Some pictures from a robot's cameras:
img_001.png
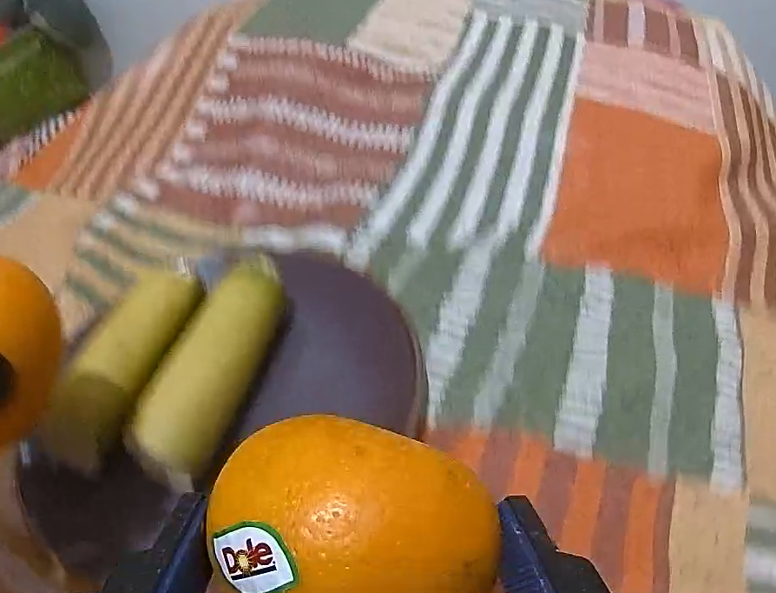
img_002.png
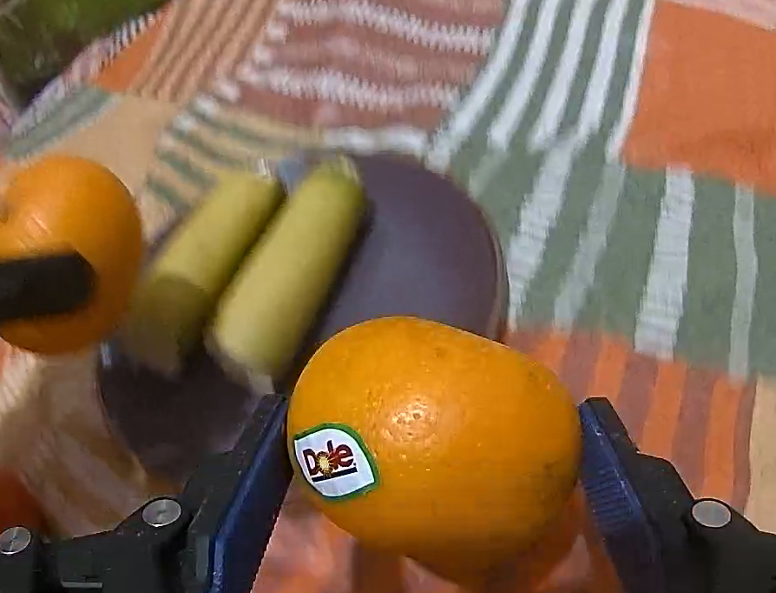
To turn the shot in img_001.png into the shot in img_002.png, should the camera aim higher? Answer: No
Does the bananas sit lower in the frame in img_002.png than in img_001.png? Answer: No
